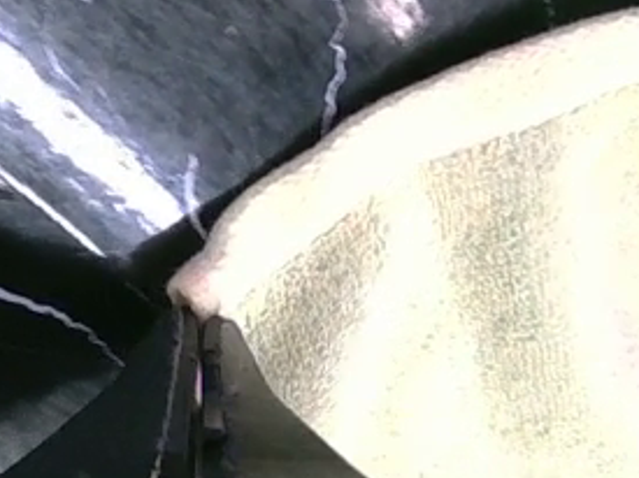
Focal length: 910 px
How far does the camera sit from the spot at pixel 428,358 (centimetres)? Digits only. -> 18.0
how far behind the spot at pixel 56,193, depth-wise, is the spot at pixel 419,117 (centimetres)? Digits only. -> 2.6
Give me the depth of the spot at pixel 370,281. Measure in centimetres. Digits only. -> 16.6
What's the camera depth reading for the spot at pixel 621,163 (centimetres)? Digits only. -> 19.1
